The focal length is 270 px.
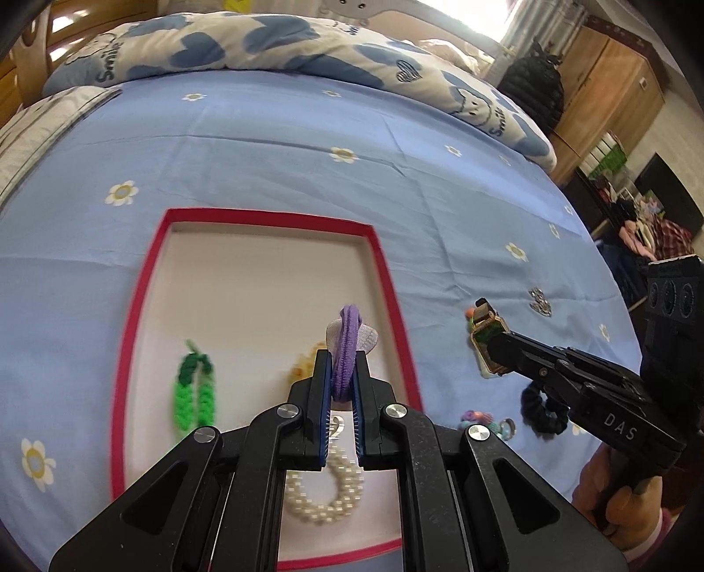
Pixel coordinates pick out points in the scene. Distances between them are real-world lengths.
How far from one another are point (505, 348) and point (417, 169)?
1.265 ft

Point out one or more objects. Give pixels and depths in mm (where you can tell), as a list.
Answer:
- red-rimmed box [145,282]: 182 mm
- green woven band [196,392]
- pearl bracelet [326,493]
- folded quilt [264,44]
- purple hair tie [348,339]

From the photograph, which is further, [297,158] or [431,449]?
[297,158]

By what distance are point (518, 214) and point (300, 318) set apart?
0.546 metres

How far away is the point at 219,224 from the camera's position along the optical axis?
0.806 ft

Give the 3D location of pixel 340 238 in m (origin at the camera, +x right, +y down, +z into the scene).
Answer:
(0.001, -0.055, 0.286)

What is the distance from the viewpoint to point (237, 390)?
0.178 m

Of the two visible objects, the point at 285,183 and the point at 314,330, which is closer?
the point at 314,330

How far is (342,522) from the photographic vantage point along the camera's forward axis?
5.49 inches

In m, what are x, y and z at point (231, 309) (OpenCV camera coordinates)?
(-0.089, 0.016, 0.211)

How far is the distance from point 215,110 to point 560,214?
3.263ft

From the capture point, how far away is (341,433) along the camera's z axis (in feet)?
0.590

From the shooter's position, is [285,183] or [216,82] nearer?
[285,183]

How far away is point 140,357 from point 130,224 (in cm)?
15.1

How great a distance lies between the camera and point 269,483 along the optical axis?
0.052 metres

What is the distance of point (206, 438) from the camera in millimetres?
65

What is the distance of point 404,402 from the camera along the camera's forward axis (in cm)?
19.7

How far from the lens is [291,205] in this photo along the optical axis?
298mm
